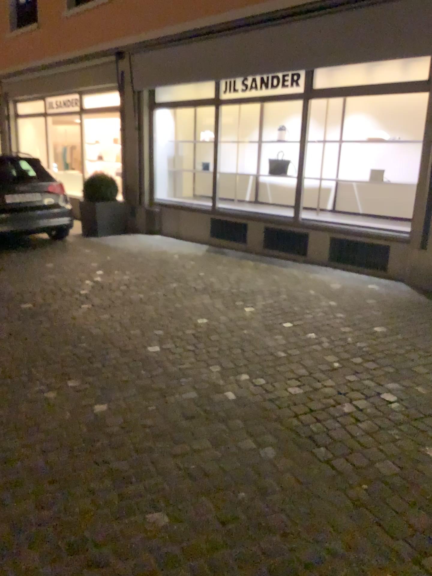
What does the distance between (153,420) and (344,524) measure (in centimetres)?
112

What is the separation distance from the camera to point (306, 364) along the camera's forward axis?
3.27 m

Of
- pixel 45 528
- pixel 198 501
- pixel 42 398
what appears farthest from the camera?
pixel 42 398

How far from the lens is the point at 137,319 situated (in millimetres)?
4129

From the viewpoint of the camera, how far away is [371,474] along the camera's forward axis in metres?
2.15

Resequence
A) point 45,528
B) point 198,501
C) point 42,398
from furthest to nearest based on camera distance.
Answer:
point 42,398, point 198,501, point 45,528

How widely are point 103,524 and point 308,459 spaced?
96 cm

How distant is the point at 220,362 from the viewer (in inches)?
131

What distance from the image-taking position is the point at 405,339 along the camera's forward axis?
12.1 ft

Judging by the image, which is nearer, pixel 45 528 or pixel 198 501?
pixel 45 528

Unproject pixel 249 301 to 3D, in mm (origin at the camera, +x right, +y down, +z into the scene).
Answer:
(328, 188, 4562)

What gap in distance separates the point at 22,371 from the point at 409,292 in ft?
12.2

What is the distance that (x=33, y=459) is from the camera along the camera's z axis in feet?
7.39

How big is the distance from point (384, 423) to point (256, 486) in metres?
0.88

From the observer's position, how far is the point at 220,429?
8.22 ft

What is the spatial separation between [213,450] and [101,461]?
530mm

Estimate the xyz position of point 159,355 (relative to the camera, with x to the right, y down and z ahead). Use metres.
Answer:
(-0.39, 0.52, 3.43)

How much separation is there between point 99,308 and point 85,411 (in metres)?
1.84

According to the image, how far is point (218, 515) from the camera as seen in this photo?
1.90m

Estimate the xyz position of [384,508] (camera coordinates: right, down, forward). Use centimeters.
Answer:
(69, 92, 195)

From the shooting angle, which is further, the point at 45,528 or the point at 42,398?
the point at 42,398

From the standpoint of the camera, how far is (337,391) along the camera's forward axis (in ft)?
9.51
